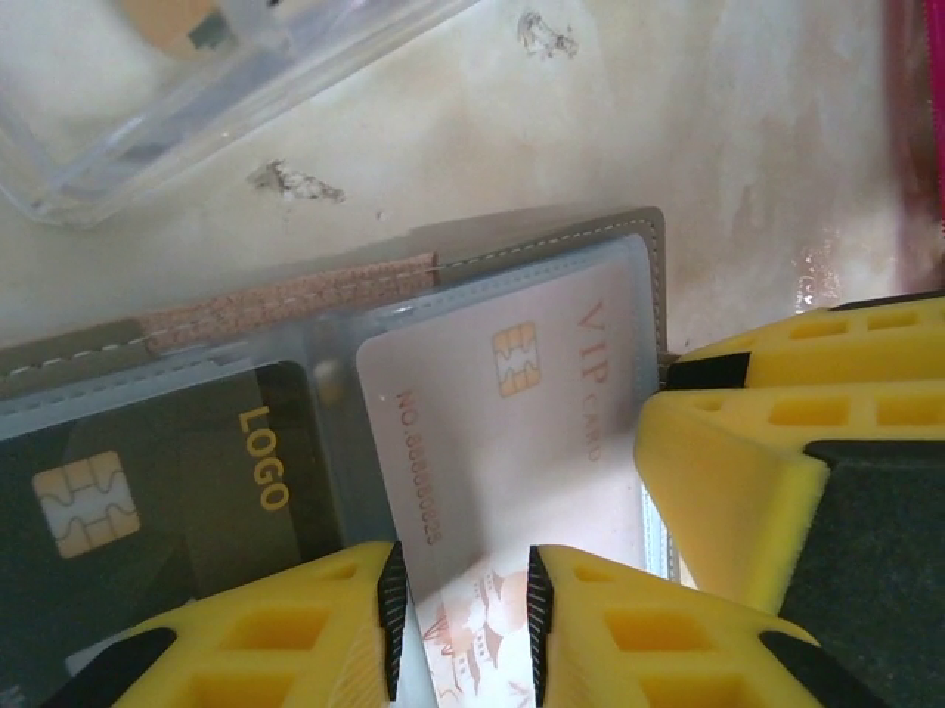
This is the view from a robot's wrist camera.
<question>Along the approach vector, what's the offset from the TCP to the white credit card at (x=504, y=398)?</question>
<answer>1.6 centimeters</answer>
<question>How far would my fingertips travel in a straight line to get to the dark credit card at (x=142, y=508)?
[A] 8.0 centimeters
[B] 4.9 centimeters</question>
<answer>[B] 4.9 centimeters</answer>
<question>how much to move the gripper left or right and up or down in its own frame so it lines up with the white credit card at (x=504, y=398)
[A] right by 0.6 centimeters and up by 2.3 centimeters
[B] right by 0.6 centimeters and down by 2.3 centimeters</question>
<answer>[A] right by 0.6 centimeters and up by 2.3 centimeters</answer>
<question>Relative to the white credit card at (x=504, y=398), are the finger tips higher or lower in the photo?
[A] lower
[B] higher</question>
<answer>[A] lower</answer>
